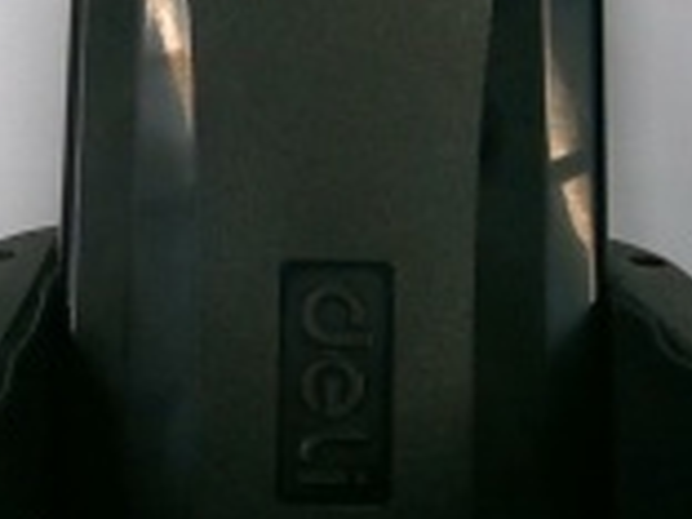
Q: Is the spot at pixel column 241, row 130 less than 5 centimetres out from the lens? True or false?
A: false
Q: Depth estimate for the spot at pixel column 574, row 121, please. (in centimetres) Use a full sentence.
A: The range from the camera to the spot at pixel column 574, row 121 is 8.2 centimetres.
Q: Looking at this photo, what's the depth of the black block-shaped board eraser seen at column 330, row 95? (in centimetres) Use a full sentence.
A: The camera sees the black block-shaped board eraser seen at column 330, row 95 at a depth of 7.8 centimetres.
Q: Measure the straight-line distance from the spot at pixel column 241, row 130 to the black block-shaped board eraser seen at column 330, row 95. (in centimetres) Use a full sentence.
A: The vector from the spot at pixel column 241, row 130 to the black block-shaped board eraser seen at column 330, row 95 has a length of 0.8 centimetres.
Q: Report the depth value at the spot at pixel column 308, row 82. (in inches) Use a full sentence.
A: Looking through the camera, the spot at pixel column 308, row 82 is about 3.1 inches away.
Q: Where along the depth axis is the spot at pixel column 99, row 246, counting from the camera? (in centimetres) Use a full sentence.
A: In this image, the depth of the spot at pixel column 99, row 246 is roughly 7.6 centimetres.
